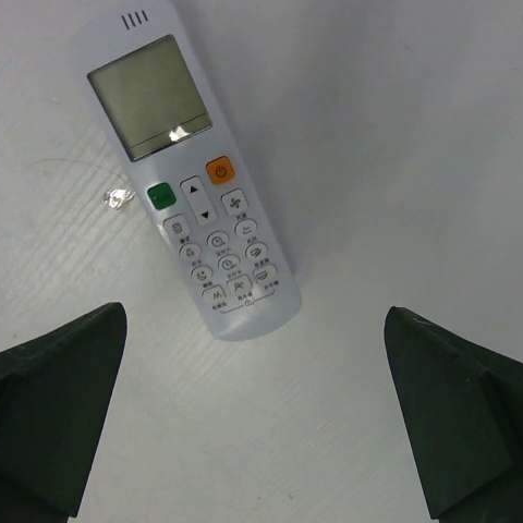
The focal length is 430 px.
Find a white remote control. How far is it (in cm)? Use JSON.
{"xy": [142, 78], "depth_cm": 16.7}
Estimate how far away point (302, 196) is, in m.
0.204
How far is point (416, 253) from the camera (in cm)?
21.8
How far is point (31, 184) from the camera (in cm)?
19.1
